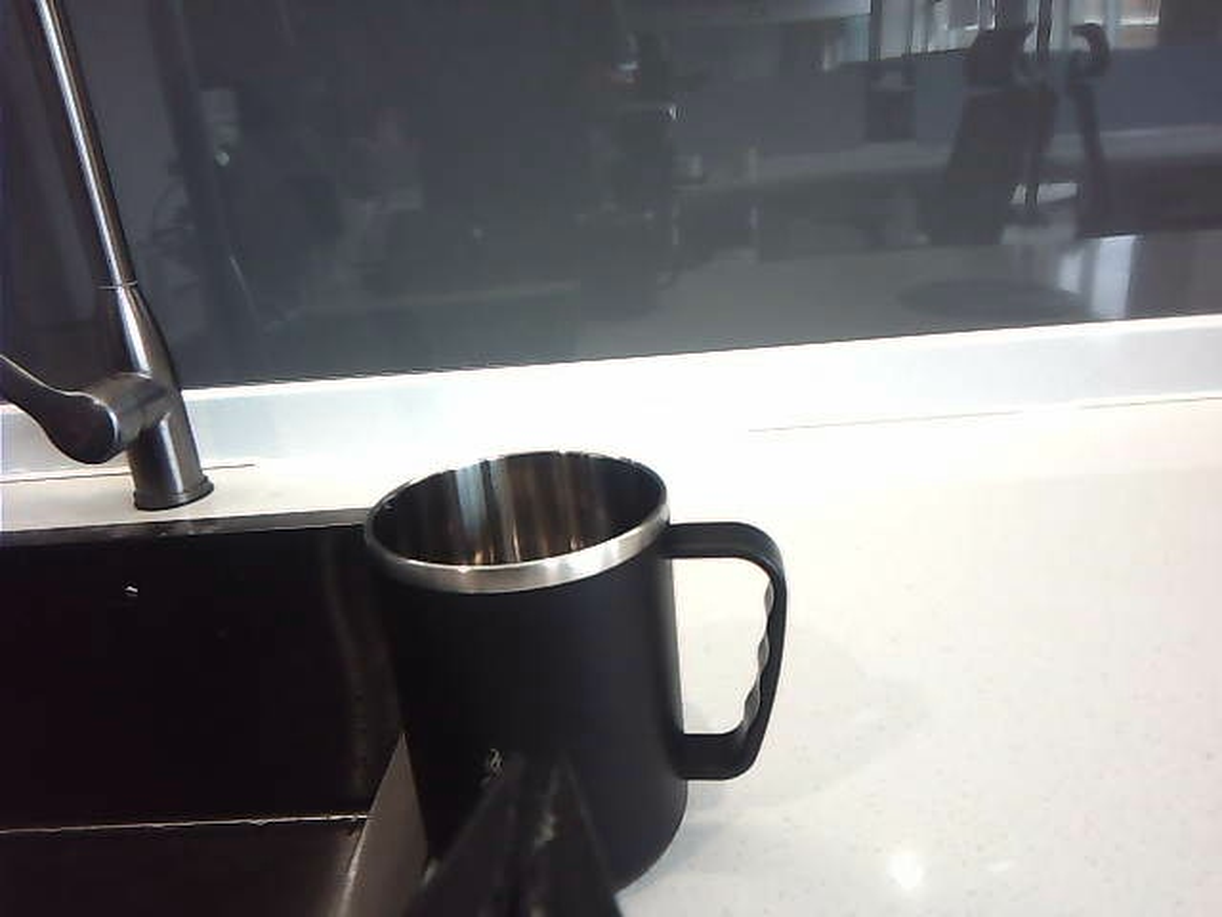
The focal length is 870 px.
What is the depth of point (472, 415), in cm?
62.3
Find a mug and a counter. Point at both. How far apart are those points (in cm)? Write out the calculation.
Mug: at (545, 640), depth ≈ 20.6 cm
Counter: at (993, 633), depth ≈ 35.6 cm
Difference in the image plane ≈ 17.2 cm
Depth difference = 35.6 - 20.6 = 15.0 cm
Total distance = sqrt(difference in the image plane^2 + depth difference^2) = sqrt(17.2^2 + 15.0^2) = 22.8 cm
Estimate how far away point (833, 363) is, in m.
0.61
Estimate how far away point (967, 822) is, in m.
0.26
